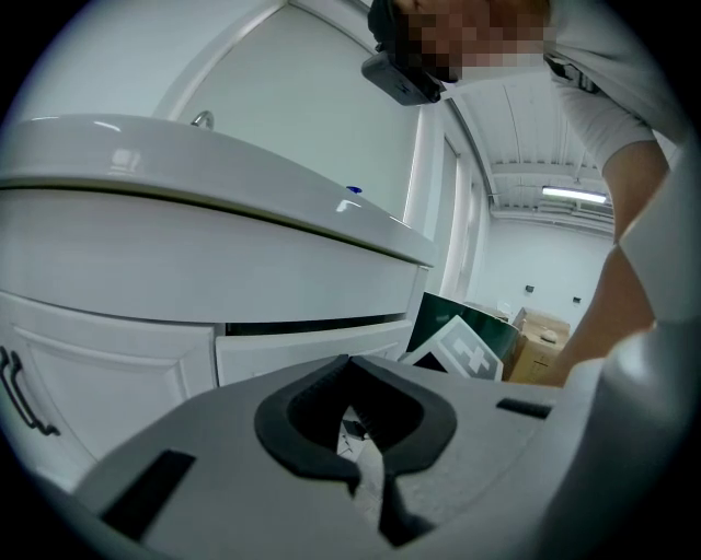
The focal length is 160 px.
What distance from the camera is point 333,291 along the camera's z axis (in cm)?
17.9

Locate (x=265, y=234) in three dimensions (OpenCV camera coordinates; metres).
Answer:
(-0.067, -0.034, 0.123)

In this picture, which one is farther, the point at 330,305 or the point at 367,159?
the point at 367,159

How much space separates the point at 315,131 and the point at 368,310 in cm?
98.3

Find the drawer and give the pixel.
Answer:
(312, 351)

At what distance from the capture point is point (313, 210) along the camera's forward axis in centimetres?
13.2

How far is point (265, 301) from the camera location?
0.441ft

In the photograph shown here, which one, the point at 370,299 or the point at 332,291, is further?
the point at 370,299

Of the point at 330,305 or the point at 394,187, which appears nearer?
the point at 330,305

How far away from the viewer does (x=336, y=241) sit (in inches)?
6.64

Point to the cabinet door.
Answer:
(99, 373)

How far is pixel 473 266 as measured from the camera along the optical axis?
239.2 cm

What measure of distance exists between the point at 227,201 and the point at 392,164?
137.1 centimetres

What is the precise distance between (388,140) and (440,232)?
118.7 centimetres

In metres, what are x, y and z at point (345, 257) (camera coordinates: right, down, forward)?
(-0.004, -0.021, 0.180)

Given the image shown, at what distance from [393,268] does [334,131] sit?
99.6 cm

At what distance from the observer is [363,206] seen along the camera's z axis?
16.7 cm

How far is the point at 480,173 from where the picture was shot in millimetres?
2214

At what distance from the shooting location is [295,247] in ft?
0.47
